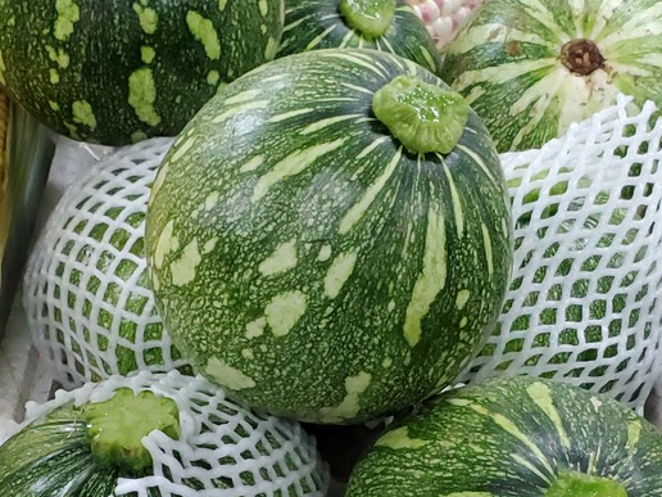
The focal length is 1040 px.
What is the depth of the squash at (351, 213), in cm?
42.2
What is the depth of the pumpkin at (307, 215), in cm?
42.2
